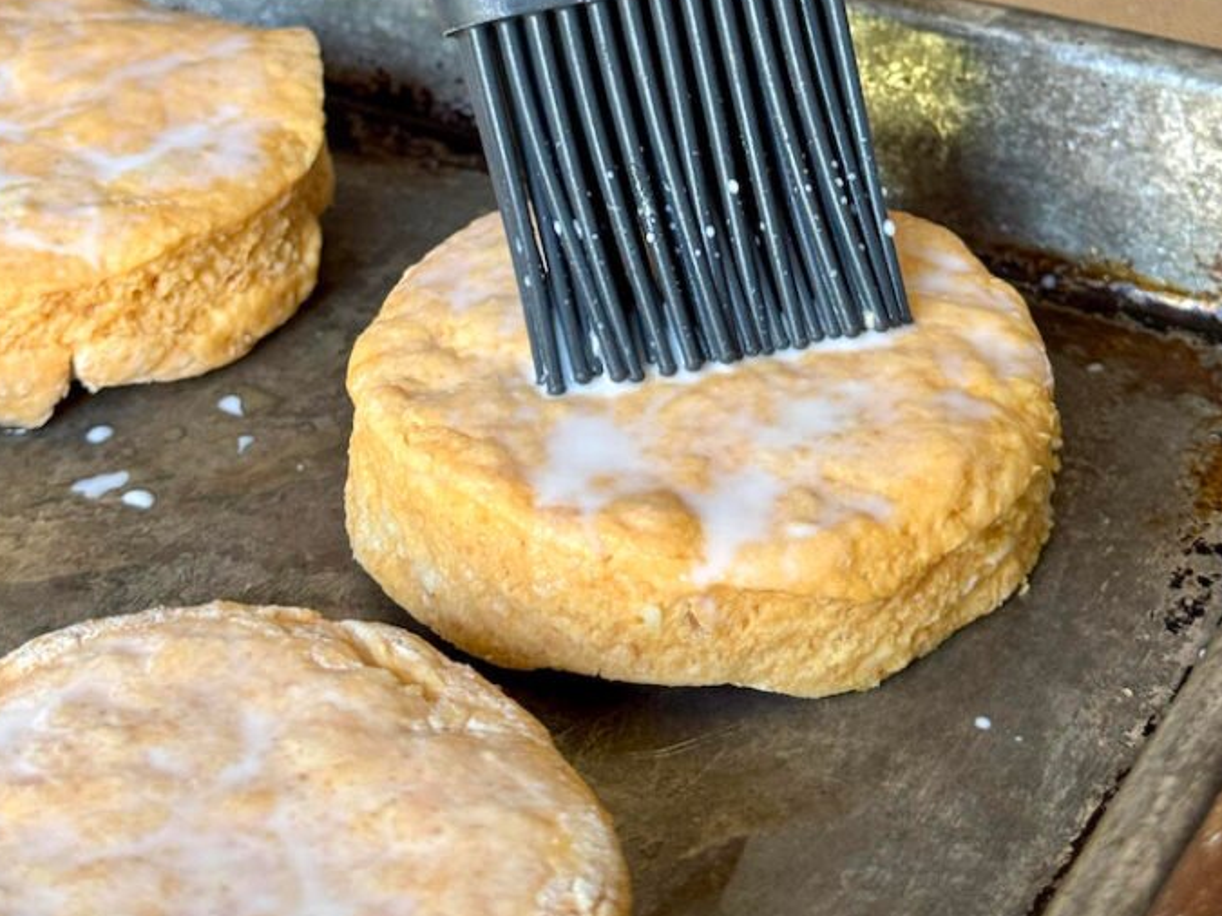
camera-to-unbaked biscuit near 705,484 distance:
0.336 meters.
true length of the unbaked biscuit near 705,484:
0.073 meters.
